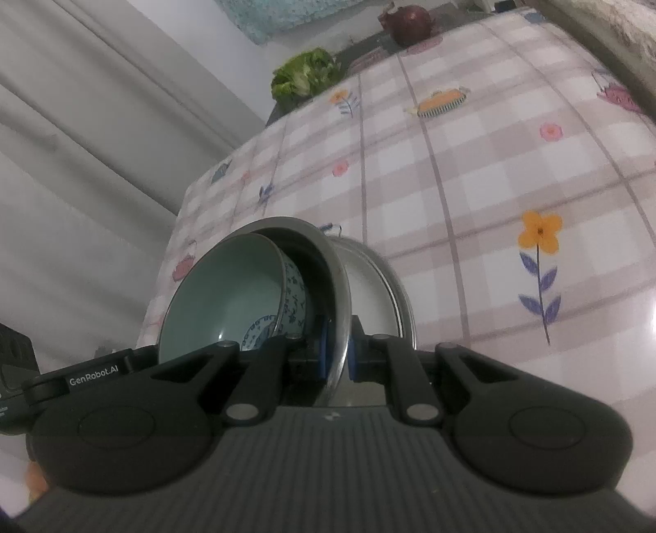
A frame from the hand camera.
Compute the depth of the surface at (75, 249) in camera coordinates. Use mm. 958
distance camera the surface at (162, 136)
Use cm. 140.5
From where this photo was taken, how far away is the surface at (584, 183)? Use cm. 16.3
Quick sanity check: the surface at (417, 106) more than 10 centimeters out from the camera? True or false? true
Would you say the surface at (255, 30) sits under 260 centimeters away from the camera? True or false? true
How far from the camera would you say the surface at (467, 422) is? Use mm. 49
